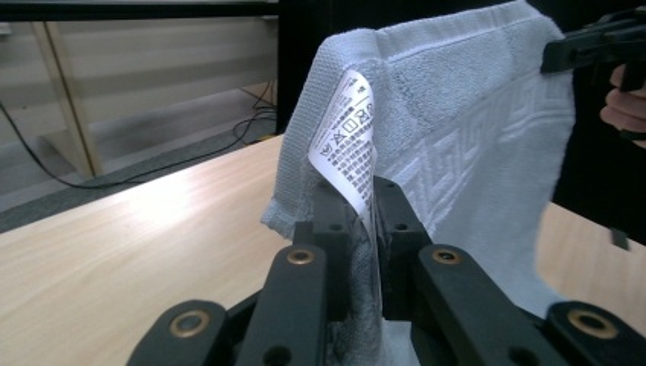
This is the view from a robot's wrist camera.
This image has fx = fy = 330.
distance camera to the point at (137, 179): 147.5 cm
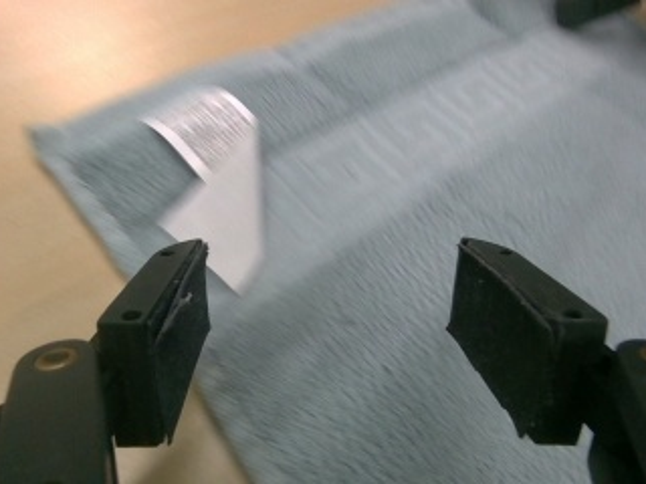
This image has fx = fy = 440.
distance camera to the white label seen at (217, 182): 15.9 cm
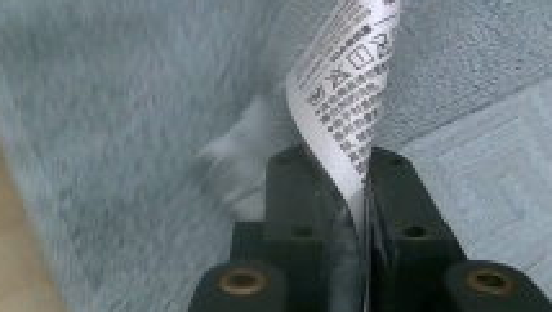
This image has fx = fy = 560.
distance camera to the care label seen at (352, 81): 9.8 cm
